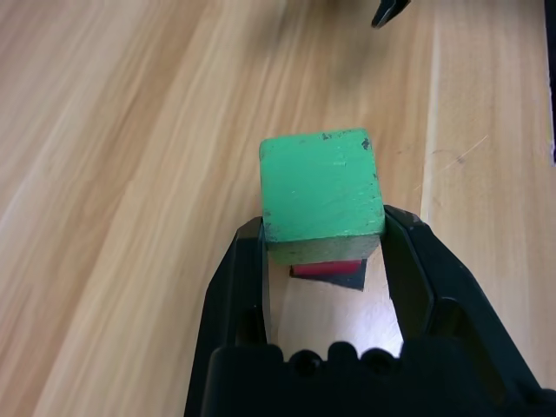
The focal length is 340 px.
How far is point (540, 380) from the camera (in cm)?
19.8
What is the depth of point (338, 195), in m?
0.118
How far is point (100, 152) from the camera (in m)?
0.282
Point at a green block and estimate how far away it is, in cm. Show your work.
Pixel: (323, 208)
Edges: (262, 203), (380, 191)
Size in pixels = √((380 - 262)² + (203 - 191)²) = 119 px
Real size ≈ 4.1 cm
Distance from the camera = focal length × real size / size in pixels = 340 × 4.1 / 119 = 11.7 cm
